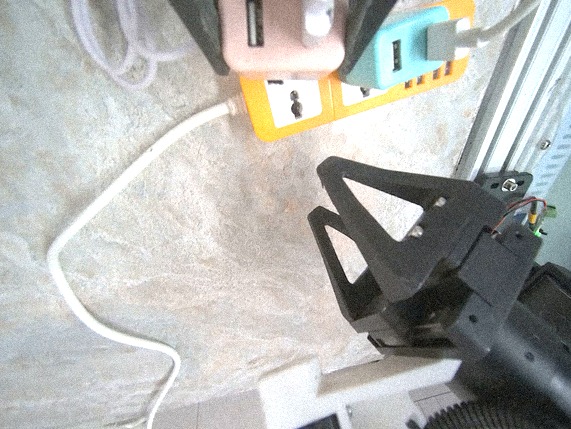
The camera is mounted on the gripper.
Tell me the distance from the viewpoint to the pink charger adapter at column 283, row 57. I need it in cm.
7.2
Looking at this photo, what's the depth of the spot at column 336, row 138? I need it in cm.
21.0
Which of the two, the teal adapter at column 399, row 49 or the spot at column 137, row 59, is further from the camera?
spot at column 137, row 59
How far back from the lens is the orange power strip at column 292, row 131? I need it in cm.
16.4
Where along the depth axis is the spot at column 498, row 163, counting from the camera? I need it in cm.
26.6
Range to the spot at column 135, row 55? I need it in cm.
15.0
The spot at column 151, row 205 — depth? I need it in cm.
20.5
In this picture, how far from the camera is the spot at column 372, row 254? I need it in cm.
11.4
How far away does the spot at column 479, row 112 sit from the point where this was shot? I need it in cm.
23.2
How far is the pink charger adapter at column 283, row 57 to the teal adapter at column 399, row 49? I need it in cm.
7.6
